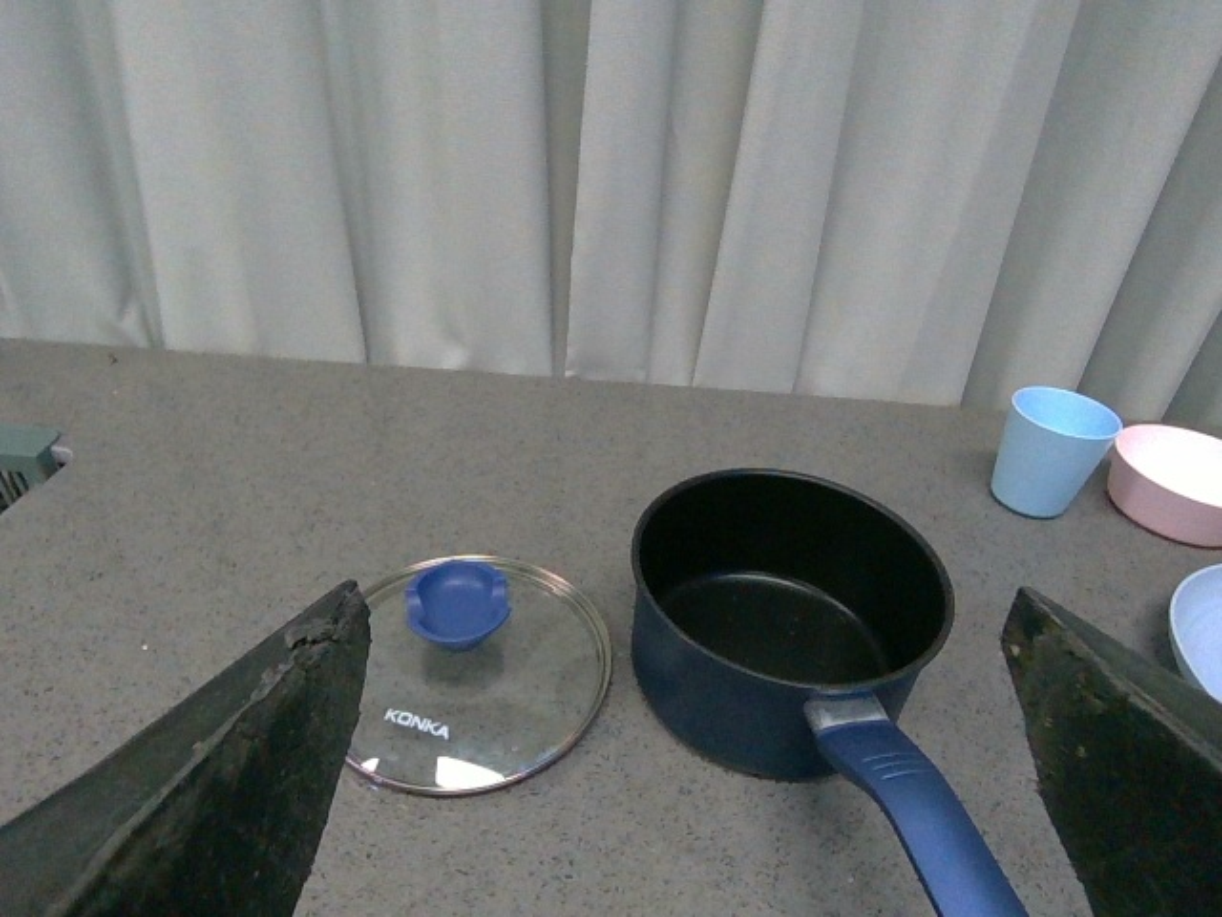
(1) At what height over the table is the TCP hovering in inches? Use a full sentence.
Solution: The fingertips are 10.6 in off the table.
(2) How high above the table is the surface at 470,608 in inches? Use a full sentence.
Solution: The surface at 470,608 is 1.8 in above the table.
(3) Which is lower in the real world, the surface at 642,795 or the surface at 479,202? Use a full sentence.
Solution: Of the surface at 642,795 and the surface at 479,202, the surface at 642,795 is lower.
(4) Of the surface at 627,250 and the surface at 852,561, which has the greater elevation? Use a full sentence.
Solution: The one that's higher is the surface at 627,250.
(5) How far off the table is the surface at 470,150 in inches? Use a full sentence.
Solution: Relative to the table, the height of the surface at 470,150 is 8.1 in.
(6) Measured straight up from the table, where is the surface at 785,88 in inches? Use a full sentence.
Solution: Relative to the table, the height of the surface at 785,88 is 10.7 in.
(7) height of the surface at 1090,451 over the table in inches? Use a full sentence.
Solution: The surface at 1090,451 is 2.7 in above the table.
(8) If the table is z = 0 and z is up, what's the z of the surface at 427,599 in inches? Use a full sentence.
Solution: Measured up from the table, the surface at 427,599 is at 1.9 in.
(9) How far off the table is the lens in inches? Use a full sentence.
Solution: The camera is 13.4 in above the table.
